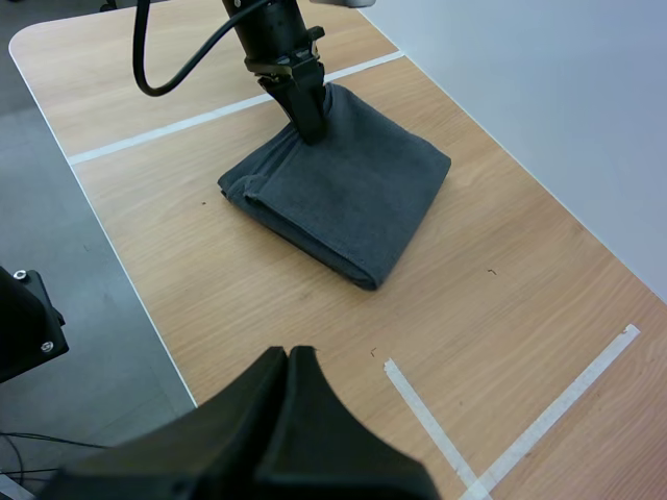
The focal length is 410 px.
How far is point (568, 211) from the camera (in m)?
0.471
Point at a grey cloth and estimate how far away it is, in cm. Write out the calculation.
Pixel: (348, 197)
Edge pixels: (274, 137), (415, 228)
Apparent size = √((415 - 274)² + (228 - 137)²) = 168 px
True size ≈ 17.5 cm
Distance = focal length · true size / apparent size = 410 · 17.5 / 168 = 42.7 cm
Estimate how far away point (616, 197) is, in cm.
42.3
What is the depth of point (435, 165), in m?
0.430
